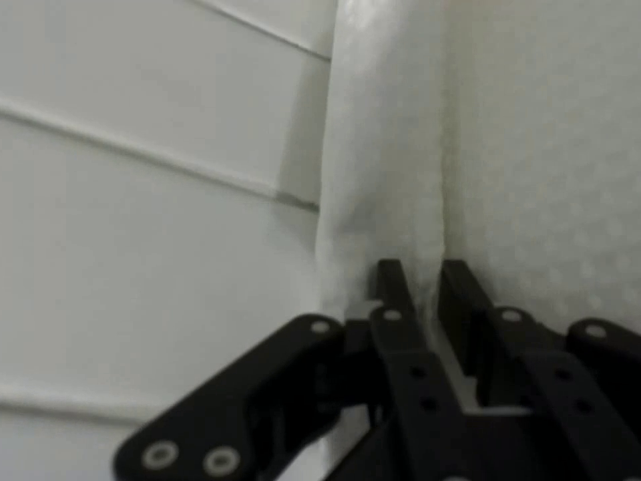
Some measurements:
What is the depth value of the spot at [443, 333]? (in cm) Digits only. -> 16.1
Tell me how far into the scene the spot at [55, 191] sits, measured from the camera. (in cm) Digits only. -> 14.5
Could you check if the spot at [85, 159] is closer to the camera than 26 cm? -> Yep
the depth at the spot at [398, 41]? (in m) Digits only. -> 0.180
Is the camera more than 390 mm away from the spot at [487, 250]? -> Nope
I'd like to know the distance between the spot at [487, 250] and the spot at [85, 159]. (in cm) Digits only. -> 13.4
